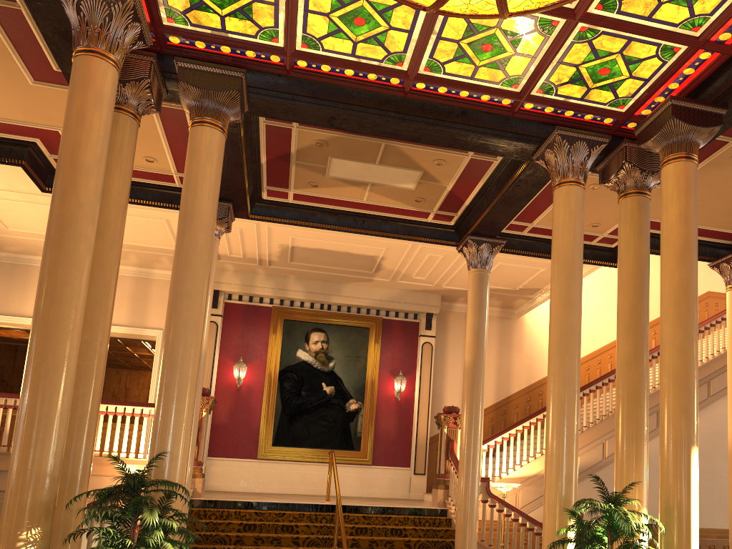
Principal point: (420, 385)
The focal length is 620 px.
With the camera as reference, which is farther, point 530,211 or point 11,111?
point 530,211

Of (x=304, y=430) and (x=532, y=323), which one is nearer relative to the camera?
(x=304, y=430)

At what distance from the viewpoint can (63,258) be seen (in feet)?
16.0

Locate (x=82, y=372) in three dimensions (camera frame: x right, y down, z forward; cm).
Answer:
(-298, -11, 557)

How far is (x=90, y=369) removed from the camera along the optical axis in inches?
221

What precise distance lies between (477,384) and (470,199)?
2.81 m

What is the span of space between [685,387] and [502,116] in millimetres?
3660

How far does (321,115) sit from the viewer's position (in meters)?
6.82

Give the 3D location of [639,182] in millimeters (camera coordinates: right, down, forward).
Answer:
(2534, -2316, 7105)

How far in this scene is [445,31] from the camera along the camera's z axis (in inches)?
230

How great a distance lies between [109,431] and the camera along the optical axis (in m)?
9.75

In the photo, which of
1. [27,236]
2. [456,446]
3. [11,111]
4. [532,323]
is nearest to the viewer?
[11,111]

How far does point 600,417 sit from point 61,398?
1037 cm

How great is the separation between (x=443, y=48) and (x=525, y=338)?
1012 cm

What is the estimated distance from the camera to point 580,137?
22.5 feet

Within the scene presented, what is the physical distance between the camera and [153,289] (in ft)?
45.4

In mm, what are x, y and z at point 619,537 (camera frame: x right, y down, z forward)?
(1911, 1406, 5749)

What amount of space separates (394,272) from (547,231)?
3.85 meters

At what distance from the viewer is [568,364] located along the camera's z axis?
663cm

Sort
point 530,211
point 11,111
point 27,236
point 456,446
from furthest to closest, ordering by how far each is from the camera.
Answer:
point 27,236 > point 456,446 > point 530,211 > point 11,111

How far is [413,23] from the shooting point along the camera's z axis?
577cm

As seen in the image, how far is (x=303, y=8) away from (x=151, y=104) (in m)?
1.81

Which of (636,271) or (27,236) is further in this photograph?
(27,236)
